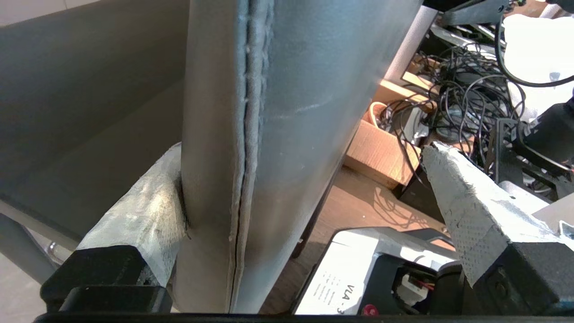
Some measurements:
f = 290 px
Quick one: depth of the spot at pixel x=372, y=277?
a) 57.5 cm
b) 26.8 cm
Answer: a)
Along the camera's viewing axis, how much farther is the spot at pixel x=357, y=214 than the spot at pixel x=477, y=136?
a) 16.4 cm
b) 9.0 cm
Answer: a)
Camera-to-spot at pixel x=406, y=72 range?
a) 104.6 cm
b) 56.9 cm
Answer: a)
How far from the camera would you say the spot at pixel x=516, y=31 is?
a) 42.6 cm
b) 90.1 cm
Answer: b)
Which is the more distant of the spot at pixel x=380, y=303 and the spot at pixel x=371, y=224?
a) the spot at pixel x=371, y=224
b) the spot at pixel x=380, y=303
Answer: a)
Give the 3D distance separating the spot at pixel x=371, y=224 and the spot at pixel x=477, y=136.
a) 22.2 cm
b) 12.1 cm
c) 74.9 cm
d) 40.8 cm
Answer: d)
